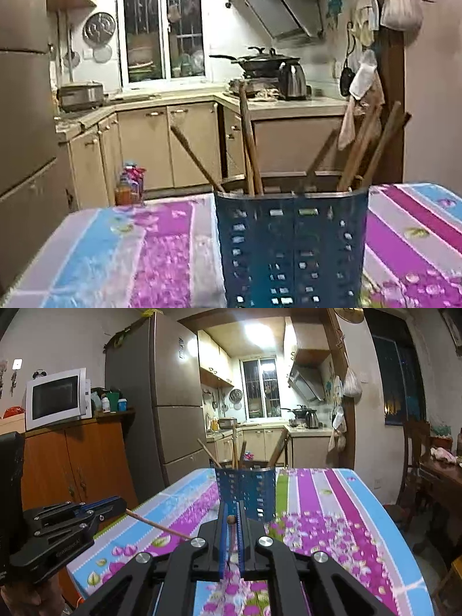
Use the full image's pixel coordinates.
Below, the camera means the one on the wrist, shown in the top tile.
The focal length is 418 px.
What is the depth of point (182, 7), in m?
3.333
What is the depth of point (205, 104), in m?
3.109
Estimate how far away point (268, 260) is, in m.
0.404
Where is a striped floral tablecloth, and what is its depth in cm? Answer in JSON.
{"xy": [149, 267], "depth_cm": 55.9}
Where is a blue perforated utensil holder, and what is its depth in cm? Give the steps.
Position in the image: (292, 253)
Edge pixels: (221, 259), (364, 255)
Apparent size = √((364 − 221)² + (259 − 255)²) = 143 px
True size ≈ 14.4 cm
Distance = focal length × true size / apparent size = 418 × 14.4 / 143 = 42.1 cm
